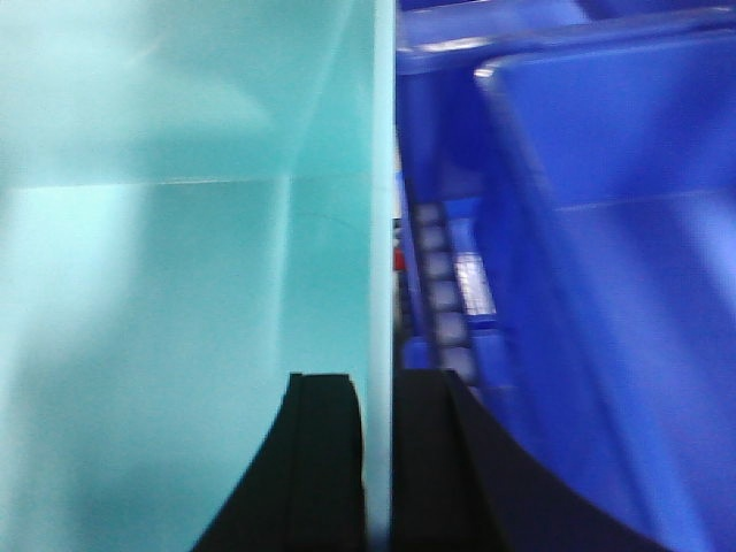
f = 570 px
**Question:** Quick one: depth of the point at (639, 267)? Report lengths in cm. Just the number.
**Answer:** 49.3

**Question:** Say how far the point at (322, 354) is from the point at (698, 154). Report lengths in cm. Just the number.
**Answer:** 44.1

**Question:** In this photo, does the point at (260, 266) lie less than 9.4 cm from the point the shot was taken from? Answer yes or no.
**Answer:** no

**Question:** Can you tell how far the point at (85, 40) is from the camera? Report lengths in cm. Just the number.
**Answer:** 25.3

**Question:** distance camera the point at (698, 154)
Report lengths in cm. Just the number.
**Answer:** 50.5

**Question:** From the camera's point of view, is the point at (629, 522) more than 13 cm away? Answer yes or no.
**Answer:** yes

